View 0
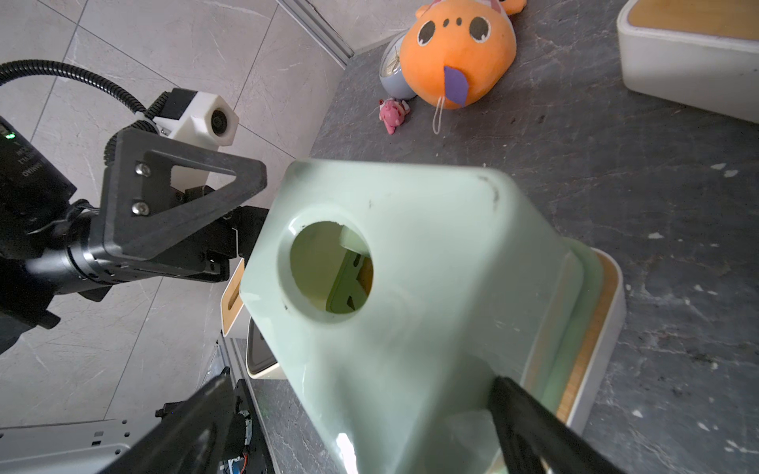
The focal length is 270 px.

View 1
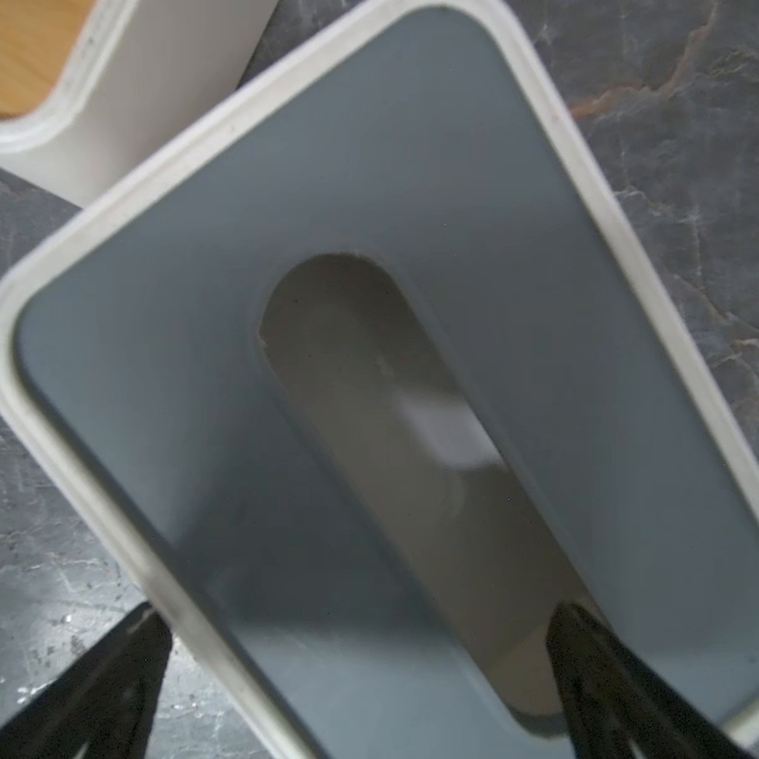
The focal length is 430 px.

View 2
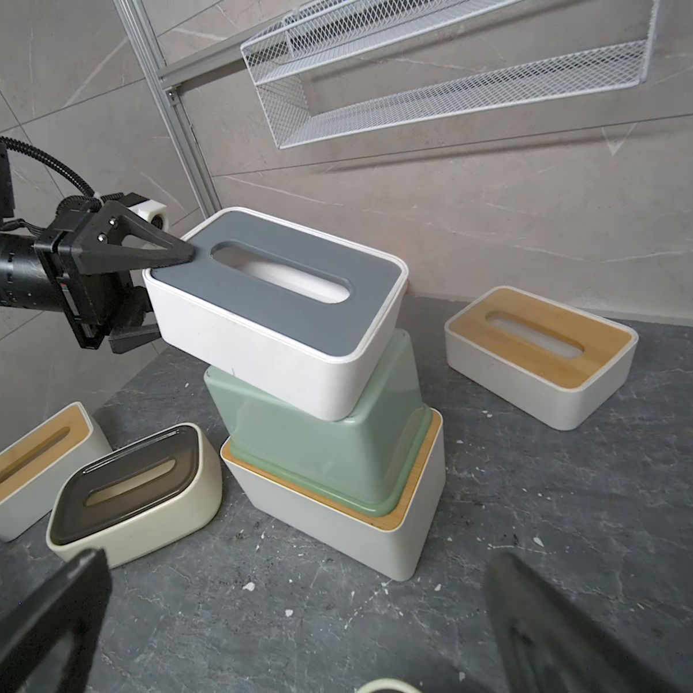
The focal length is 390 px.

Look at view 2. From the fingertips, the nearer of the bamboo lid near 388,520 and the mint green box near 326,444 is the mint green box.
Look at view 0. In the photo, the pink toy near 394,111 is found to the right of the gripper.
